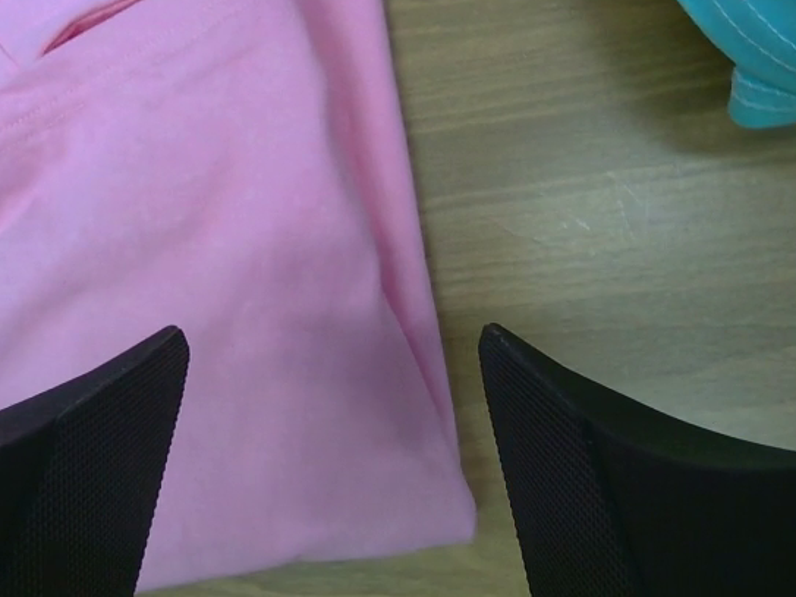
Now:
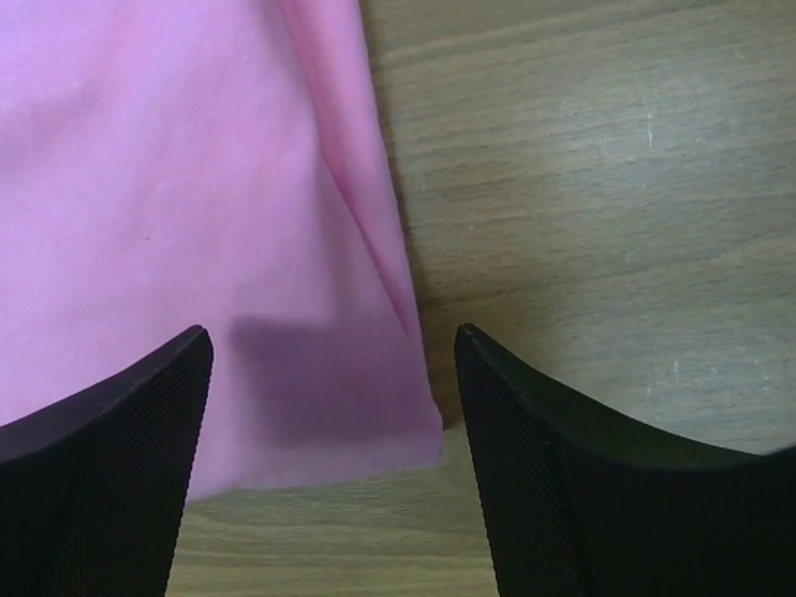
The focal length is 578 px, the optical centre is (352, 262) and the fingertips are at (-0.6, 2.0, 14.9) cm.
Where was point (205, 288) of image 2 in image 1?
[281, 390]
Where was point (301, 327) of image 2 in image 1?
[358, 423]
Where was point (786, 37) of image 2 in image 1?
[742, 204]
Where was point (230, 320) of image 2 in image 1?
[297, 414]
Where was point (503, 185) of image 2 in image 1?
[524, 307]
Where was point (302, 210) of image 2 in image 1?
[362, 326]
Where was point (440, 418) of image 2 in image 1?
[473, 501]
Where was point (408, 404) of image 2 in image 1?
[443, 486]
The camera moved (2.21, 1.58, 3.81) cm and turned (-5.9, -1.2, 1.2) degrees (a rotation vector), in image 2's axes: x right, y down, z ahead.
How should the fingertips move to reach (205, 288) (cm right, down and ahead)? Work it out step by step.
In image 1: (281, 390)
Lens distortion: small
With the camera's turn undone = (281, 390) rotated by (5.9, 1.2, -1.2) degrees = (296, 330)
Shift in x = 296 − 205 = 91 px
Pixels from centre = 296 − 352 = -56 px
Depth = (focal length × move right − pixels from centre × move ahead) ÷ shift = (578 × 2.21 − (-56) × 3.81) ÷ 91 = (1277.38 − (-213.36)) ÷ 91 = 1490.74 ÷ 91 = 16.4 cm
Right of the camera = (x − centre x) × depth ÷ focal length = (205 − 352) × 16.4 ÷ 578 = -4.2 cm
Down from the camera = (y − centre y) × depth ÷ focal length = (288 − 262) × 16.4 ÷ 578 = 0.7 cm
From the fingertips = (right, down, depth) − fingertips = (-4.2, 0.7, 16.4) − (-0.6, 2.0, 14.9) = (-3.6, -1.3, 1.5) cm
Between the fingers? no
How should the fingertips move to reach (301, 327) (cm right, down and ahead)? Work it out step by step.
In image 1: (358, 423)
Lens distortion: small
With the camera's turn undone = (358, 423) rotated by (5.9, 1.2, -1.2) degrees = (373, 360)
Shift in x = 373 − 301 = 72 px
Pixels from centre = 373 − 352 = 21 px
Depth = (focal length × move right − pixels from centre × move ahead) ÷ shift = (578 × 2.21 − 21 × 3.81) ÷ 72 = (1277.38 − 80.01) ÷ 72 = 1197.37 ÷ 72 = 16.6 cm
Right of the camera = (x − centre x) × depth ÷ focal length = (301 − 352) × 16.6 ÷ 578 = -1.5 cm
Down from the camera = (y − centre y) × depth ÷ focal length = (327 − 262) × 16.6 ÷ 578 = 1.9 cm
From the fingertips = (right, down, depth) − fingertips = (-1.5, 1.9, 16.6) − (-0.6, 2.0, 14.9) = (-0.9, -0.1, 1.7) cm
Between the fingers? maybe
